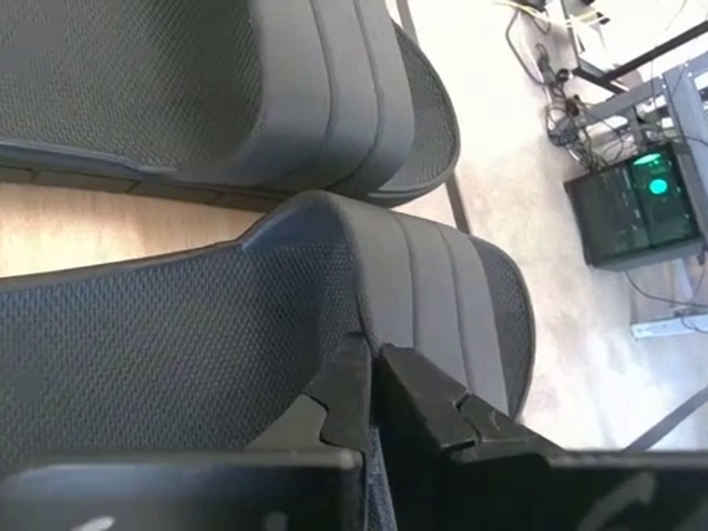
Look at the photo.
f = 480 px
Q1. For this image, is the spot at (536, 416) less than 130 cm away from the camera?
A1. No

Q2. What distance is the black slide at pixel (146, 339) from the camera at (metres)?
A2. Roughly 0.110 m.

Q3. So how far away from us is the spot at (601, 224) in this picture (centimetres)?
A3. I'd estimate 229.4 cm.

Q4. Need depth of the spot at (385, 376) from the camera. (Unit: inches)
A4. About 3.3 in from the camera.

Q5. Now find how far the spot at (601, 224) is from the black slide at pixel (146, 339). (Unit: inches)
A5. The distance is about 98.4 in.

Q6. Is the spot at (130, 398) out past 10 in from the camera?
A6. No

